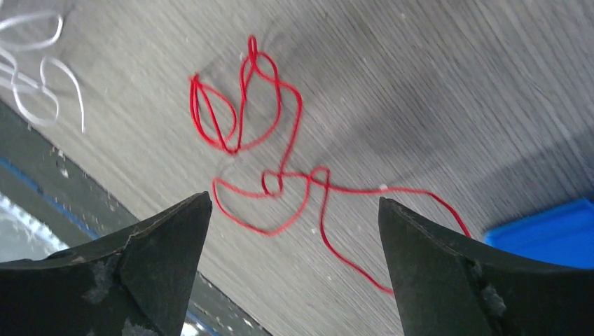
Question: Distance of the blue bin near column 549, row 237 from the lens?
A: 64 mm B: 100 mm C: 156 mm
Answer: C

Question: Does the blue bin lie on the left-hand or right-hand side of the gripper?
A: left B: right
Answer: B

